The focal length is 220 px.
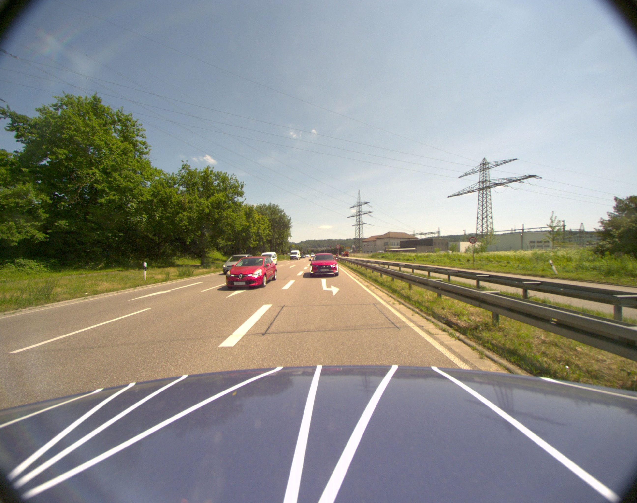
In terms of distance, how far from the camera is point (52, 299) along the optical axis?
26.9 feet

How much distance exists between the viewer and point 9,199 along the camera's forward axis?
44.9 ft

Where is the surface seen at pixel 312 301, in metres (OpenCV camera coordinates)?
(-0.25, 1.63, 7.68)

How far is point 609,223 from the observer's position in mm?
19922

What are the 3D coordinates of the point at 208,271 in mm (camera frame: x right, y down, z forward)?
(-9963, 1515, 19978)

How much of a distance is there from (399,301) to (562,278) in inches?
594

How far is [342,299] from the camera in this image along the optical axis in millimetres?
7781

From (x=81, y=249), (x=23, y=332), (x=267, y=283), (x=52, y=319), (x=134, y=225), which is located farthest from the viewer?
(x=134, y=225)

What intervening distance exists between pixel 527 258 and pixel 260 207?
46.3 metres

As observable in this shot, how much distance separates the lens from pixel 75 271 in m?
16.7

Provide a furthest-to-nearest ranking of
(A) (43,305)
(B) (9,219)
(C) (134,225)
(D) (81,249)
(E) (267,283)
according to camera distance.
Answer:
(C) (134,225) > (D) (81,249) > (B) (9,219) > (E) (267,283) > (A) (43,305)

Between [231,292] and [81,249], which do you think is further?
[81,249]

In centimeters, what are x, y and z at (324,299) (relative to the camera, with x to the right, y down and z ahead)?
(18, 161, 788)

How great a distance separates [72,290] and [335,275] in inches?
502

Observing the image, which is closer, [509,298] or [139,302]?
[509,298]

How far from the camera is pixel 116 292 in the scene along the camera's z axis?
33.9 feet

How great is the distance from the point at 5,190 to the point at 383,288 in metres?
23.5

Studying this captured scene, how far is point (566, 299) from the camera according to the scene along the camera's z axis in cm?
512

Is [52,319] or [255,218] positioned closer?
[52,319]

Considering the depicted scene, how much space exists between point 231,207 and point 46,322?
1863 centimetres

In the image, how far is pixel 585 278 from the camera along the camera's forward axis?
13.4 metres

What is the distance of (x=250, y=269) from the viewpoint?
34.6 ft

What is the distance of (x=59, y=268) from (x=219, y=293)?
15.7 meters
